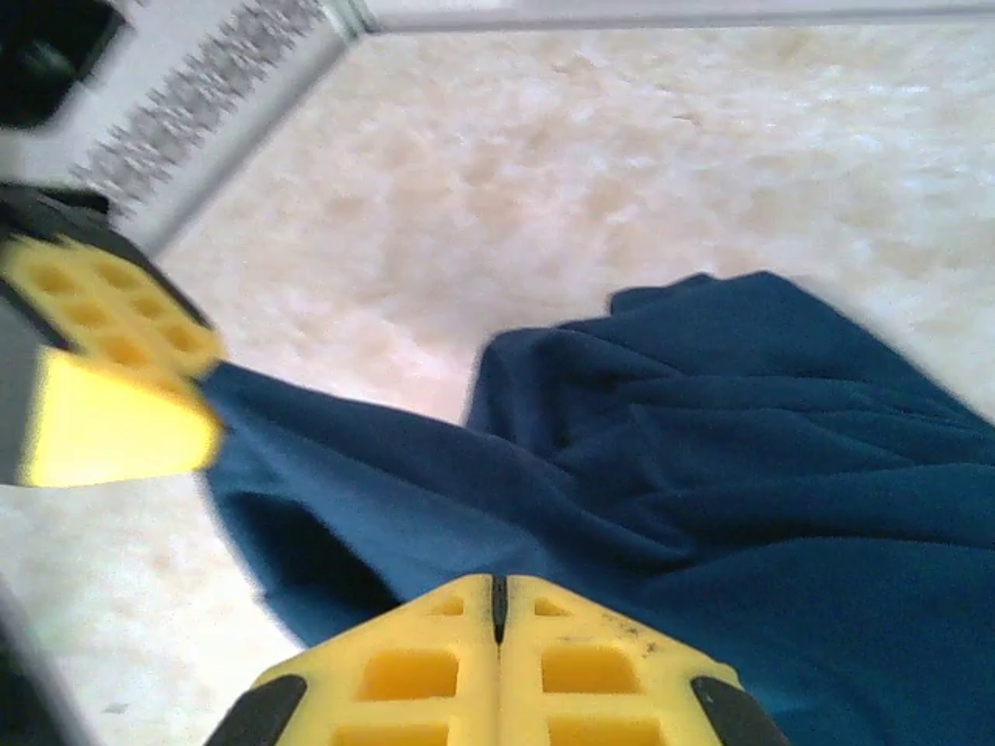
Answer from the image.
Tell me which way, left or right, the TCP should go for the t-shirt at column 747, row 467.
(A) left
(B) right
B
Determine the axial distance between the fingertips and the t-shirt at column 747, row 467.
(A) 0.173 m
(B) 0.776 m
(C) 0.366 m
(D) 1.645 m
A
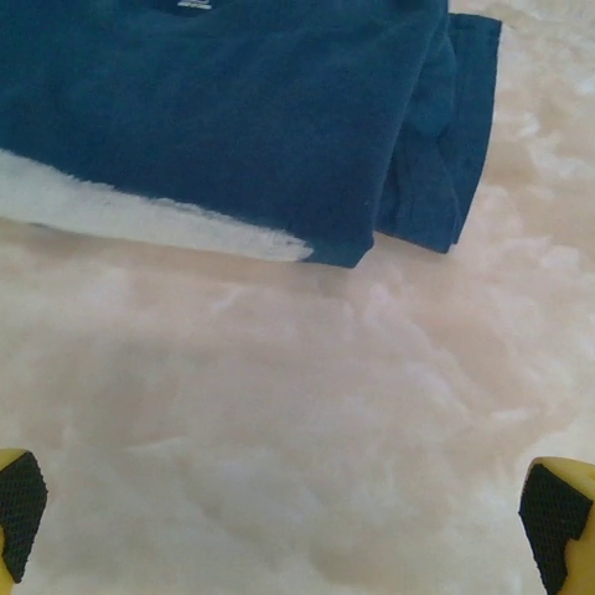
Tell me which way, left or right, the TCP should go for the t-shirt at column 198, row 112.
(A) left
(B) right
A
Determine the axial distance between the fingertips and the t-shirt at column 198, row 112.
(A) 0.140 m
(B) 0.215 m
A
